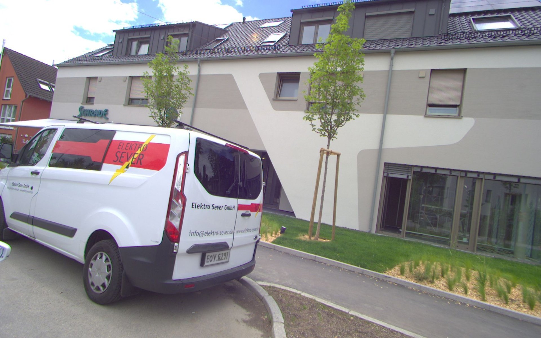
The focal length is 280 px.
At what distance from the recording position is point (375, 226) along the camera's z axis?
1063 cm

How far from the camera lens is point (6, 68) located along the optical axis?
27.0 m

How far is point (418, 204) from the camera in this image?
10.3 metres

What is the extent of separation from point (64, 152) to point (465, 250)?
11.5 metres

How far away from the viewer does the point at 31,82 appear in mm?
26213

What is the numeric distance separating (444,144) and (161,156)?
33.5 feet

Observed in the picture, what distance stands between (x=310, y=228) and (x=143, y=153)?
254 inches

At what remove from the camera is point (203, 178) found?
2.85m

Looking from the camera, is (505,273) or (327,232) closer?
(505,273)

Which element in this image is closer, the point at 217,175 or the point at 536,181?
the point at 217,175

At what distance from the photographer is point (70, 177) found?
346cm

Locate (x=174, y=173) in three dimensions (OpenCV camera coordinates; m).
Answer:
(-0.98, -0.02, 2.81)

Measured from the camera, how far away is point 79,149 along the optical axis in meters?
3.55

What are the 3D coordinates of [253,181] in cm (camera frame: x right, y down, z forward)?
(-26, 7, 397)

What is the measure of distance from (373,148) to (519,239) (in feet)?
18.5

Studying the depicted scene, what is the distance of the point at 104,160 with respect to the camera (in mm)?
3261

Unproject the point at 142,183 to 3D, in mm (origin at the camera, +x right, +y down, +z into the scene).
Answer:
(-1344, 70, 2898)

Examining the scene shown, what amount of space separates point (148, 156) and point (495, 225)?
640 inches

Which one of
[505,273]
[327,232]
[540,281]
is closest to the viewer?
[540,281]

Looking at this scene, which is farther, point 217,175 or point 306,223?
point 306,223

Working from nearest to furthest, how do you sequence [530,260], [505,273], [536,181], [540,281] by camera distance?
[540,281], [505,273], [536,181], [530,260]

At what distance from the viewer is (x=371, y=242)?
790 centimetres

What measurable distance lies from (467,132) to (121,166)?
10.9m
